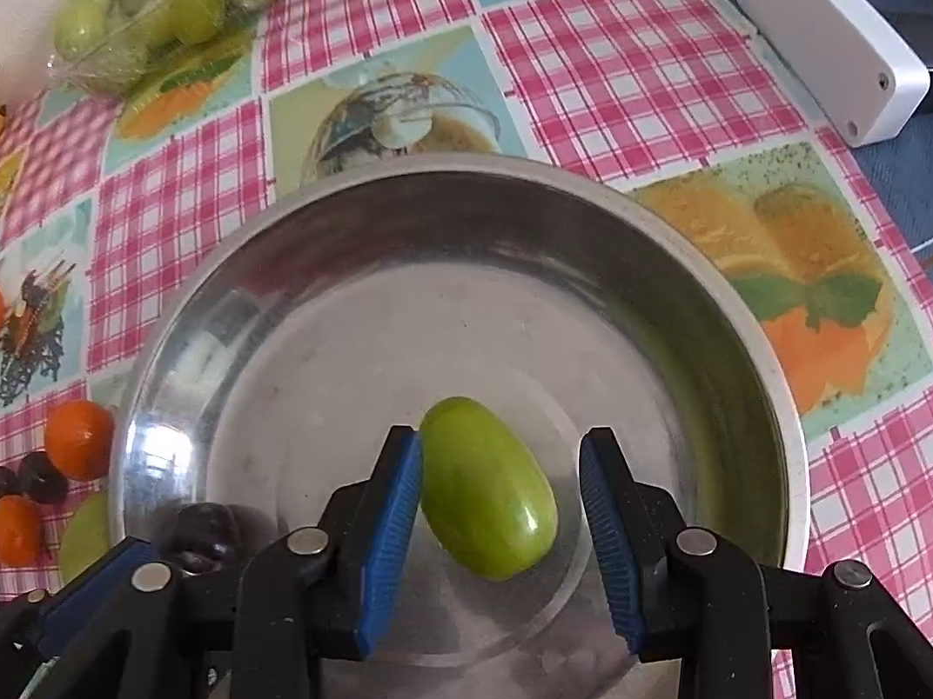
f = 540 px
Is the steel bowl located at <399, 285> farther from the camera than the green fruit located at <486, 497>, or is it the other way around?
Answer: the steel bowl
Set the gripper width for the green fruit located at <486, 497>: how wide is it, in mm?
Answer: 37 mm
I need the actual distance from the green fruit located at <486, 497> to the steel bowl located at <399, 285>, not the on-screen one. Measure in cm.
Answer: 9.0 cm
